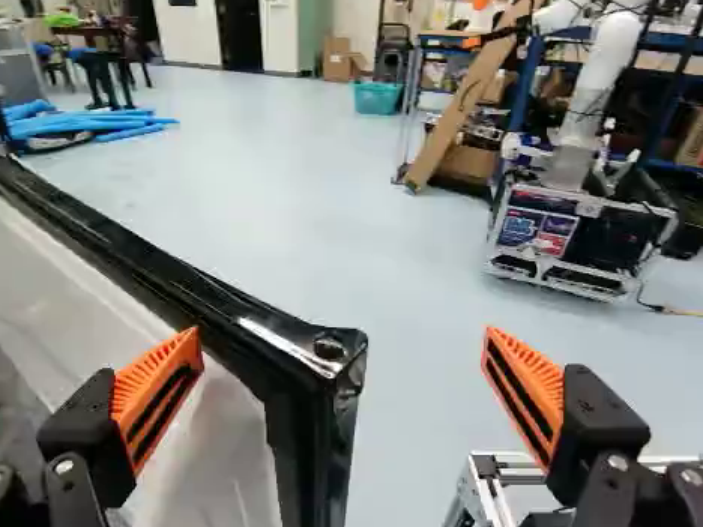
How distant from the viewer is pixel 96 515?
90 millimetres

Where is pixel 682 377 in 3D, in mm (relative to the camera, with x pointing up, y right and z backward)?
(-379, 1098, -1209)

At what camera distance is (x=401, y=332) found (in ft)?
4.20

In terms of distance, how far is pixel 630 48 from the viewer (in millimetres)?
1191

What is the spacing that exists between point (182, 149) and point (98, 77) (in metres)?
1.46

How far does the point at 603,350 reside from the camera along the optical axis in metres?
1.29

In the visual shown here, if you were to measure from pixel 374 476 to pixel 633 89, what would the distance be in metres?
2.23

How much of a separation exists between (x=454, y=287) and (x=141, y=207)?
1663mm

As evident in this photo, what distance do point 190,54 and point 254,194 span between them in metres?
5.76

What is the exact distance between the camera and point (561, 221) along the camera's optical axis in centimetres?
136.3

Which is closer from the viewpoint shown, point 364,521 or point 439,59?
point 364,521

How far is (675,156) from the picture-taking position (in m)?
1.81

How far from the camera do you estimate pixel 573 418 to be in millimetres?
116

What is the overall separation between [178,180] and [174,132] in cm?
113.2

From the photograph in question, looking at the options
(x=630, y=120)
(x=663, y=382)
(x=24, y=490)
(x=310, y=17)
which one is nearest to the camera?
(x=24, y=490)

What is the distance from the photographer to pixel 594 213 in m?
1.31

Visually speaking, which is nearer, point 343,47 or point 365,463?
point 365,463

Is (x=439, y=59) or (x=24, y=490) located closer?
(x=24, y=490)

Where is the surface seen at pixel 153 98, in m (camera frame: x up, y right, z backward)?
(1.975, -2.361, -4.150)

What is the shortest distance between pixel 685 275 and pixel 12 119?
4337 mm

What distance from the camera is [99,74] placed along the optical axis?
10.520 ft

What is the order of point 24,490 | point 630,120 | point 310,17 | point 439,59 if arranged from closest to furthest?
point 24,490, point 630,120, point 439,59, point 310,17

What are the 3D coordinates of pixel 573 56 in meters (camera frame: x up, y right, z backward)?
(1.019, 1.086, -1.763)
